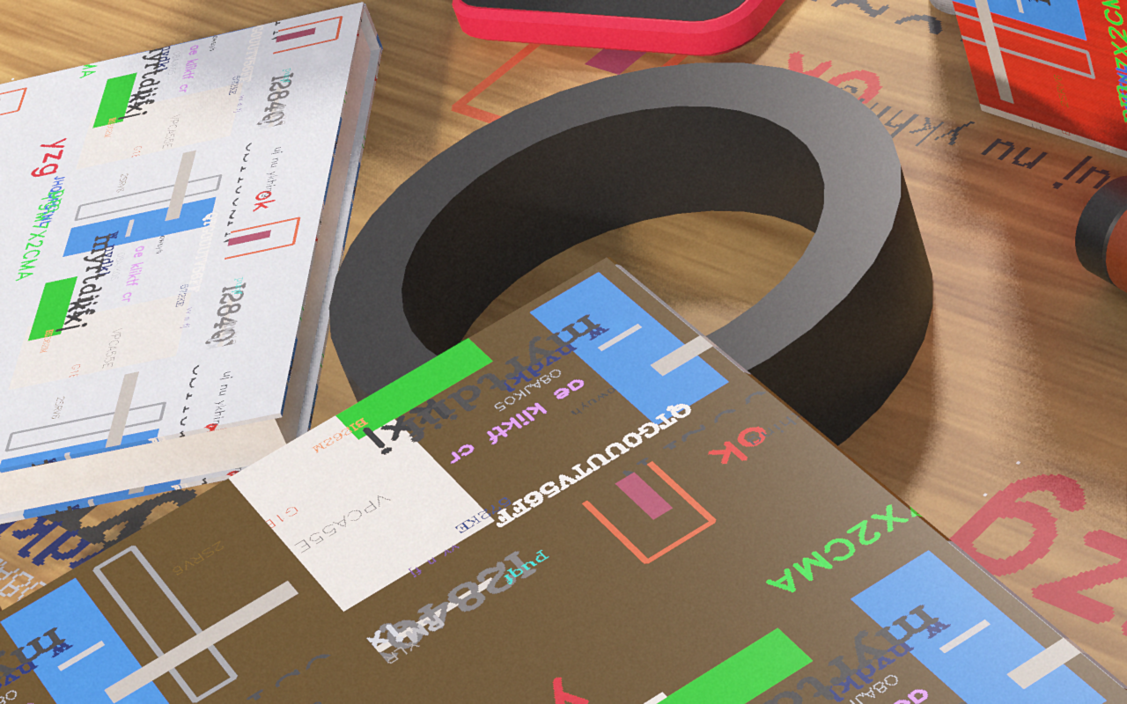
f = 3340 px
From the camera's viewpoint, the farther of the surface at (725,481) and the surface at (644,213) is the surface at (644,213).
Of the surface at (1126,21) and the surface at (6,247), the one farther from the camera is the surface at (6,247).
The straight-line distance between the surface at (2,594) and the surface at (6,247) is 3.7 in.
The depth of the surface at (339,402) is 23.8 in.
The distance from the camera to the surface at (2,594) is 23.2 in.
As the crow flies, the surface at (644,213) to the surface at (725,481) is 6.5 in.
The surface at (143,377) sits 23.9 in from the camera.
